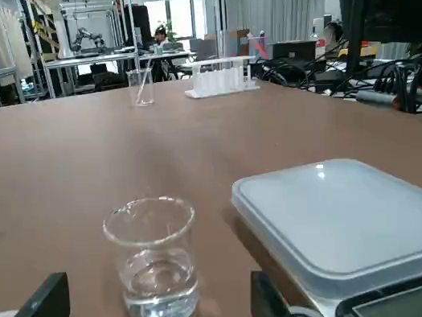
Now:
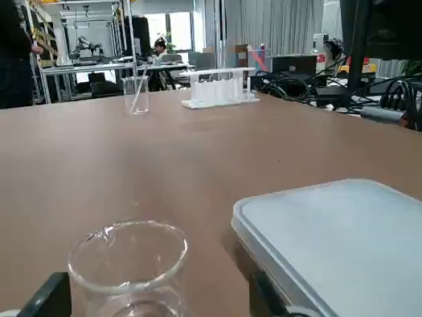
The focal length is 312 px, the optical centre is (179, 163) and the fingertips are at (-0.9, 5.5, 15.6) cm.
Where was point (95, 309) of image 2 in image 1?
[123, 264]
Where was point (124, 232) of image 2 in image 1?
[142, 207]
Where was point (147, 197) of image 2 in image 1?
[156, 180]
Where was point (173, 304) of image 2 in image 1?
[183, 262]
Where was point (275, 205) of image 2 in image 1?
[269, 183]
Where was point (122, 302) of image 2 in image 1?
[143, 263]
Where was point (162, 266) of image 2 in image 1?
[174, 229]
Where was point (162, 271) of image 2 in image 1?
[174, 232]
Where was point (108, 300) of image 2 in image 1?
[133, 258]
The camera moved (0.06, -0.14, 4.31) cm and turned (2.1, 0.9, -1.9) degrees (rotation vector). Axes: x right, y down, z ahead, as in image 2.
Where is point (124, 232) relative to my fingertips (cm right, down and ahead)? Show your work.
In image 1: (142, 207)
Lens distortion: small
Corrected for the turn = (142, 207) rotated by (-2.1, -0.9, 1.9) degrees = (135, 217)
Shift in y = 217 - 232 = -15 px
Pixels from centre = 217 - 163 = 54 px
Depth = (focal length · move down - pixels from centre · move ahead) / shift = (312 · (-0.14) - 54 · 4.31) / (-15) = (-43.68 - 232.74) / (-15) = -276.42 / (-15) = 18.4 cm
Right of the camera = (x - centre x) · depth / focal length = (124 - 179) · 18.4 / 312 = -3.2 cm
Down from the camera = (y - centre y) · depth / focal length = (232 - 163) · 18.4 / 312 = 4.1 cm
Offset = (right, down, depth) - fingertips = (-3.2, 4.1, 18.4) - (-0.9, 5.5, 15.6) = (-2.3, -1.4, 2.8) cm
Is that point where the fingertips would close? no
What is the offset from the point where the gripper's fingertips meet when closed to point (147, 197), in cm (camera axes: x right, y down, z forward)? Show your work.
In image 1: (156, 180)
Lens distortion: small
Corrected for the turn = (156, 180) rotated by (-2.1, -0.9, 1.9) degrees = (150, 191)
Shift in y = 191 - 197 = -6 px, too small to triangulate
Depth by eye ≈ 36.9 cm
Right of the camera = (x - centre x) · depth / focal length = (147 - 179) · 36.9 / 312 = -3.8 cm
Down from the camera = (y - centre y) · depth / focal length = (197 - 163) · 36.9 / 312 = 4.0 cm
Offset = (right, down, depth) - fingertips = (-3.8, 4.0, 36.9) - (-0.9, 5.5, 15.6) = (-2.9, -1.5, 21.3) cm
Is that point where the fingertips would close? no
